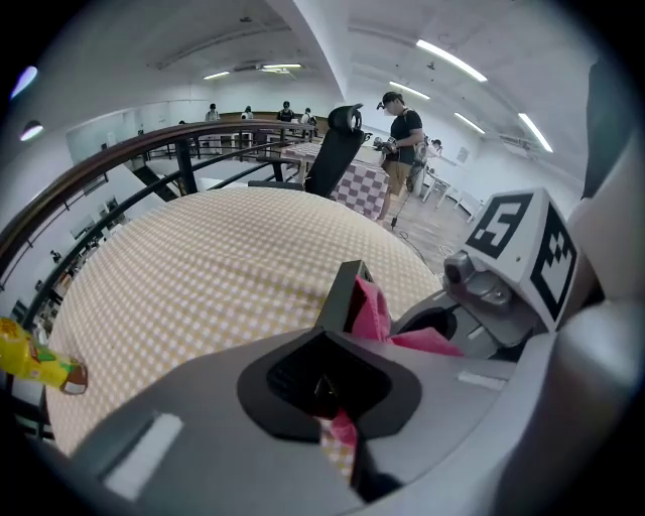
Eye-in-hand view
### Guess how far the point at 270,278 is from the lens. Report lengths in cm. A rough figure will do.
27 cm

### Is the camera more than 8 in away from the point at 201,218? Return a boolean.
True

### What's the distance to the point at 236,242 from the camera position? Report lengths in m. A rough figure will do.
0.31 m

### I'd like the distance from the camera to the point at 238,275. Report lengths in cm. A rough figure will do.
26 cm

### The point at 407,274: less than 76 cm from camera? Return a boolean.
True

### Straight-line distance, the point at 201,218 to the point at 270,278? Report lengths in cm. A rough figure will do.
29 cm

